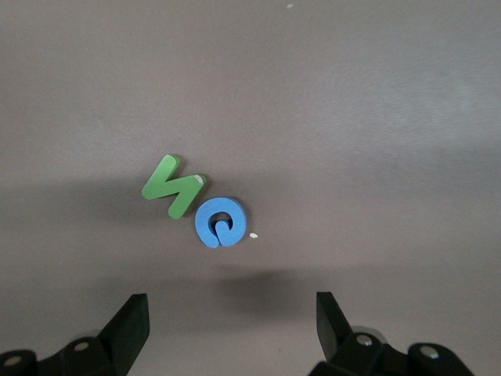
[request] What's the spacing between the jaw tips and the round blue letter at <218, 222>? No need to be exact. Answer in a sentence.
[reply] The round blue letter at <218, 222> lies roughly 2 inches from the fingertips.
